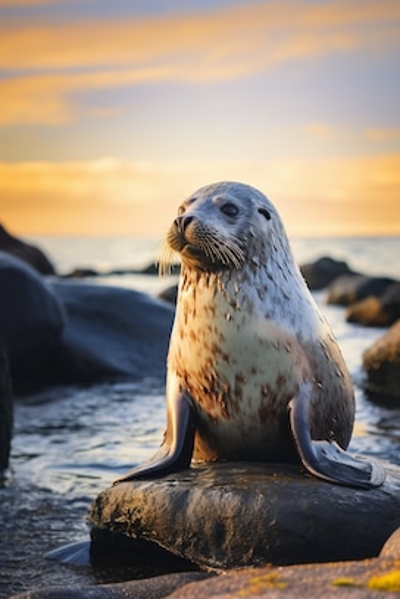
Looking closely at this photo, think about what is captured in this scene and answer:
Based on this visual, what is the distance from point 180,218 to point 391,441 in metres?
4.32

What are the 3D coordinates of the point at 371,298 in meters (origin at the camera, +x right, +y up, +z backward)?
(3.42, 0.01, -22.11)

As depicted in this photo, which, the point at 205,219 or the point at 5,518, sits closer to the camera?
the point at 205,219

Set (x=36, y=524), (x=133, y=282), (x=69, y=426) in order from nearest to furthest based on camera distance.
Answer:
1. (x=36, y=524)
2. (x=69, y=426)
3. (x=133, y=282)

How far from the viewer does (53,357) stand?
1325 centimetres

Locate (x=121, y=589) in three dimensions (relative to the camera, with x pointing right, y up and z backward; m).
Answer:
(-0.30, -1.11, -4.23)

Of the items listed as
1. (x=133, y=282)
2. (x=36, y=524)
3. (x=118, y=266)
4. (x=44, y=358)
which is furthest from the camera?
(x=118, y=266)

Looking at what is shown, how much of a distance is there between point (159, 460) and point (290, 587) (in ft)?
8.81

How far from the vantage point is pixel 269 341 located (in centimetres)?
585

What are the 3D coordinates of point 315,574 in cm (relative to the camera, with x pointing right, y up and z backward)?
(36, -85, -341)

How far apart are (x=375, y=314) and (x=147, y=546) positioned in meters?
15.9

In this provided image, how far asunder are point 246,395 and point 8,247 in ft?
84.6

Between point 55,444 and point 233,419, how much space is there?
3.69 m

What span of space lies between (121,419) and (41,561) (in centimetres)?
464

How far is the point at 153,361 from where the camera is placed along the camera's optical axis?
45.6ft

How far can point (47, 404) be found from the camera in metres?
11.5

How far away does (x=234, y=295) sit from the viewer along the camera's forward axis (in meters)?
5.87

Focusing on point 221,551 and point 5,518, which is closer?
point 221,551

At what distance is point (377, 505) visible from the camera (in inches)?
210

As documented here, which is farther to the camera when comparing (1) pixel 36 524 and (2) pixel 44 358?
(2) pixel 44 358

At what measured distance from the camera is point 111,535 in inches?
231

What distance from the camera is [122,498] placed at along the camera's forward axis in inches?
230

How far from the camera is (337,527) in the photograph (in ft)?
17.0
